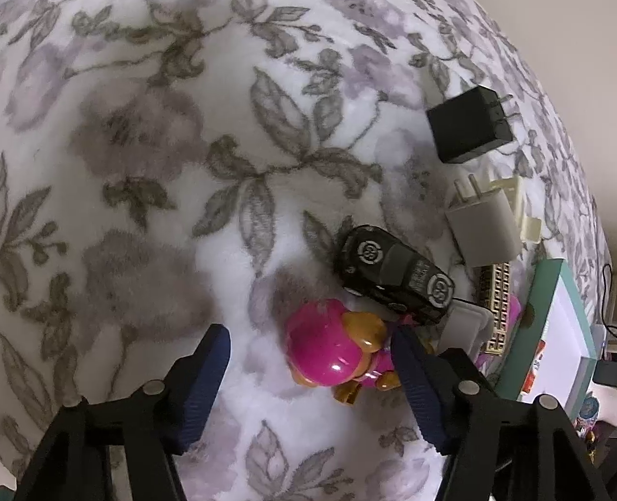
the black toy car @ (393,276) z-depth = 13.8 cm
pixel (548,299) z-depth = 19.5 cm
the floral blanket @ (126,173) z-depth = 11.5 cm
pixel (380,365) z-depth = 13.2 cm
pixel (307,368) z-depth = 11.0 cm
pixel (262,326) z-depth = 13.4 cm
